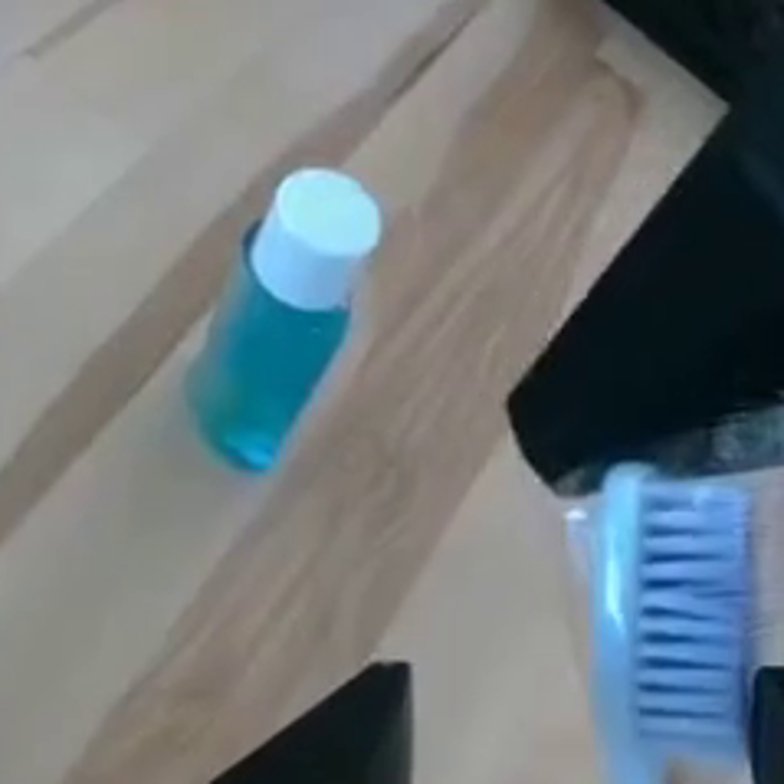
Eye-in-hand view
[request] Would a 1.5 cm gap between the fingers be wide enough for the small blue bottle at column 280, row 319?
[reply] No
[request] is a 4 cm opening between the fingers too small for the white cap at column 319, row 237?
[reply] No
